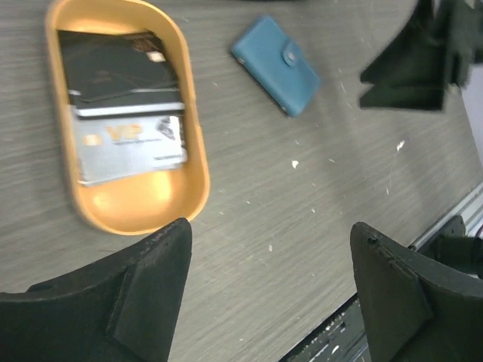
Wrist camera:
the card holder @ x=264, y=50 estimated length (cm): 11
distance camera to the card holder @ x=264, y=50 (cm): 37
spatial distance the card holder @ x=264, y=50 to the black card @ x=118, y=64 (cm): 16
